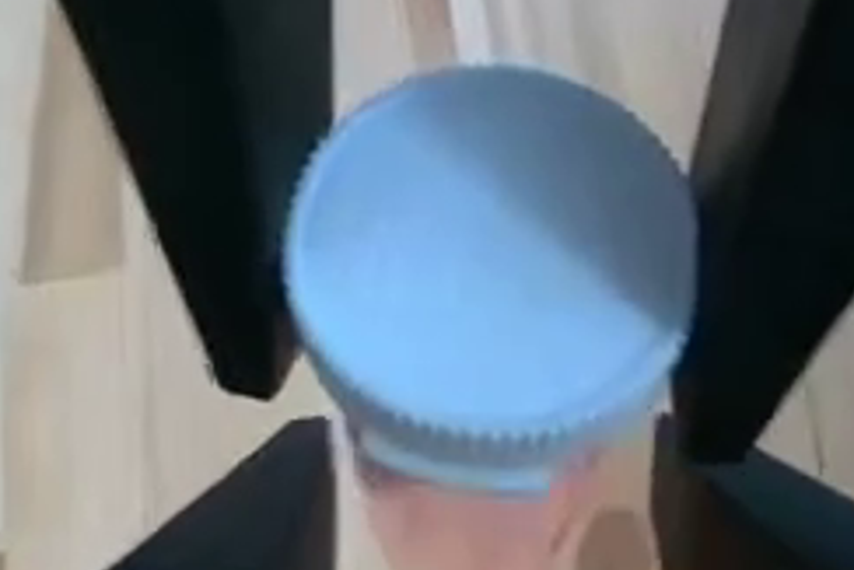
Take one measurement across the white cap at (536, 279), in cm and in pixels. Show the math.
True size ≈ 2.7 cm
Opposite edges: (288, 279), (691, 279)
Size in the image = 691 - 288 = 403 px
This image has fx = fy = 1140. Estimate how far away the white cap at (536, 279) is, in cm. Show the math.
Depth = focal length · true size / size in the image = 1140 · 2.7 / 403 = 7.6 cm
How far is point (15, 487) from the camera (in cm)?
29.7
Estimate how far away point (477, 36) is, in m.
0.29
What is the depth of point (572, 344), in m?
0.07
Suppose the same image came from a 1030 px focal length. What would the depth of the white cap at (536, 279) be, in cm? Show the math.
Depth = focal length · true size / size in the image = 1030 · 2.7 / 403 = 6.9 cm
